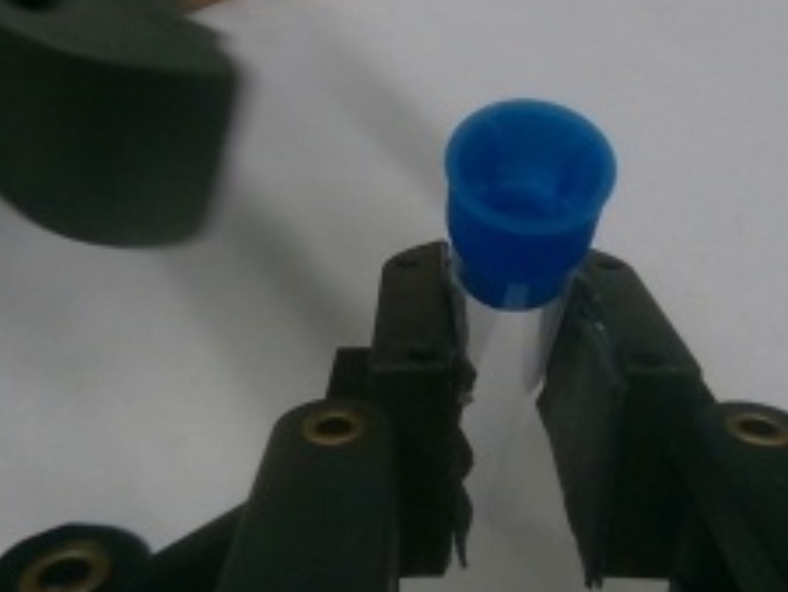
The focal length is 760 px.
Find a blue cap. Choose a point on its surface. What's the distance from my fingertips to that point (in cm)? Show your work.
Where the fingertips would meet: pixel (486, 312), depth ≈ 11.2 cm
Blue cap: pixel (534, 173), depth ≈ 7.8 cm
Ahead = object depth − fingertip depth = 7.8 − 11.2 = -3.4 cm
Right of the fingertips ≈ 0.2 cm
Down from the fingertips ≈ -1.6 cm
Straight-line distance = √(ahead² + right² + down²) = √((-3.4)² + 0.2² + (-1.6)²) = 3.8 cm
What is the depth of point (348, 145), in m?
0.277
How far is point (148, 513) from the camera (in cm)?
19.9
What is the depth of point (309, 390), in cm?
22.1
